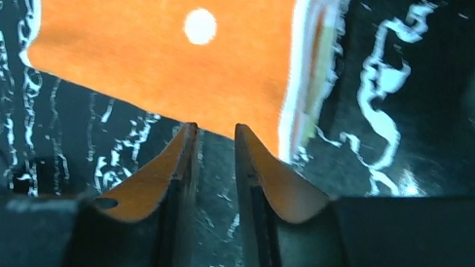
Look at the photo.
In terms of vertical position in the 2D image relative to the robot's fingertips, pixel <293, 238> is further down.
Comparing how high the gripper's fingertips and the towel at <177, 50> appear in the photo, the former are lower.
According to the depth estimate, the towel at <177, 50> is 27 cm from the camera.
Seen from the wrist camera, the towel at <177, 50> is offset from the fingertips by 3 cm left.
